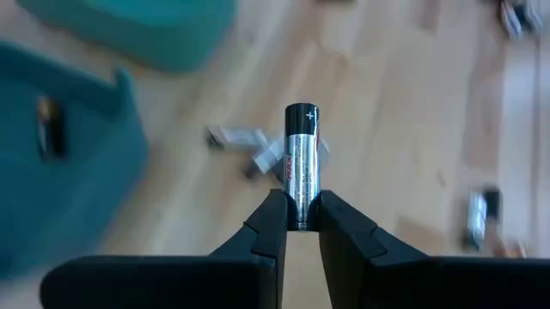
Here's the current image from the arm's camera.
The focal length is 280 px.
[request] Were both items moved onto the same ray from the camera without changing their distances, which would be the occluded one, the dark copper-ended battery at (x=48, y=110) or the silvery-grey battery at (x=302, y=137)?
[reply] the dark copper-ended battery
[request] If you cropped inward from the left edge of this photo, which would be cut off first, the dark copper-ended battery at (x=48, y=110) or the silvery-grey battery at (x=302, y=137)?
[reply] the dark copper-ended battery
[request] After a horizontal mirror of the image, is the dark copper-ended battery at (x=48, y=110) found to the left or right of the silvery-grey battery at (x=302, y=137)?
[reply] right
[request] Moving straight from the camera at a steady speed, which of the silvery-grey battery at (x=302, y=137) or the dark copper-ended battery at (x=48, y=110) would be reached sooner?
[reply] the silvery-grey battery
